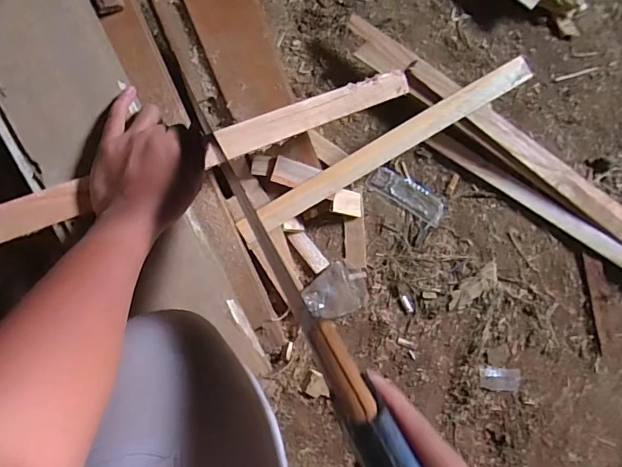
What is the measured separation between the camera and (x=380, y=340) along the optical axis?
26.44 inches

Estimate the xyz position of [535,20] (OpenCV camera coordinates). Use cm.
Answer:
(37.4, -35.4, 72.8)

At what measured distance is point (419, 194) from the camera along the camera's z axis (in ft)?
2.30

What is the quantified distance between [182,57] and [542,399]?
735mm

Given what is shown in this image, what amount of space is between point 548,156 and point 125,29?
61.9cm

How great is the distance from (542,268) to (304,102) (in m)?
0.47

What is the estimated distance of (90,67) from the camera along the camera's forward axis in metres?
0.45

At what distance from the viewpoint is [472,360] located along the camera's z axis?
67.9 centimetres

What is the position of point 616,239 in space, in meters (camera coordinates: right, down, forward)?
(0.479, 0.010, 0.687)

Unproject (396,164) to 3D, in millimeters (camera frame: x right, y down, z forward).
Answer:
(137, -111, 704)

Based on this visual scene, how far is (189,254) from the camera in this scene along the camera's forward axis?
19.69 inches

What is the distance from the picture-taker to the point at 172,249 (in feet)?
1.61

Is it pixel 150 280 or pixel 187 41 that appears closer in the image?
pixel 150 280

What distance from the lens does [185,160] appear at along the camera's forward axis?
1.498 feet

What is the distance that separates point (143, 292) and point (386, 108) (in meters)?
0.45

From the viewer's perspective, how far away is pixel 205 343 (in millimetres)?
390

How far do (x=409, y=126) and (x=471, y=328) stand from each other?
325 millimetres

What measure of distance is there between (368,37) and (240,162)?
0.28 meters

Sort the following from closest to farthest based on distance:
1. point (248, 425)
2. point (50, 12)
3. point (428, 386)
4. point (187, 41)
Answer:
point (248, 425) → point (50, 12) → point (187, 41) → point (428, 386)

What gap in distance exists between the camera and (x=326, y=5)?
27.87 inches

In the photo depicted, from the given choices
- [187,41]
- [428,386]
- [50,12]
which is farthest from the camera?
[428,386]

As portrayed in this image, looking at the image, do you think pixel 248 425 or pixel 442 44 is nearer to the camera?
pixel 248 425
